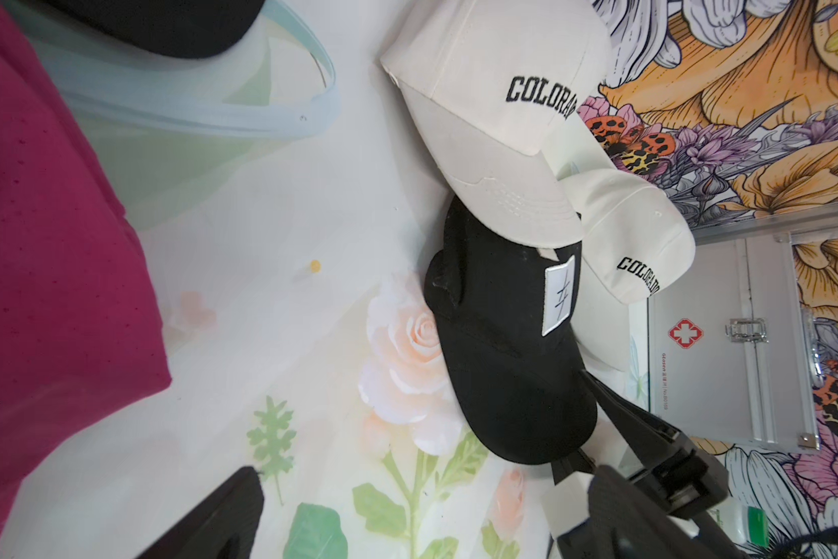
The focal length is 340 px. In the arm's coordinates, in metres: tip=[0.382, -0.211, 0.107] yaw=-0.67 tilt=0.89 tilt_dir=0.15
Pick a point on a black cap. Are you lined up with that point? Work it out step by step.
Black cap: pixel (502, 296)
Spot straight below the gripper: (299, 422)
Offset right in the image ≈ 0.116 m
Offset up in the image ≈ 0.066 m
Image right, in the arm's axes = (cos(yaw), sin(yaw)) = (cos(-0.67), sin(-0.67)) = (0.784, -0.621)
Image up, in the arm's axes = (-sin(yaw), cos(yaw)) = (0.621, 0.784)
Move = offset right · image right + offset up · image up = 0.116 · (0.784, -0.621) + 0.066 · (0.621, 0.784) = (0.132, -0.020) m
Target = tip + move = (0.382, -0.211) + (0.132, -0.020) = (0.514, -0.231) m
Distance to move = √(0.132² + (-0.020)²) = 0.134 m
Lined up (within 0.02 m)? 0.134 ≥ 0.02, so no
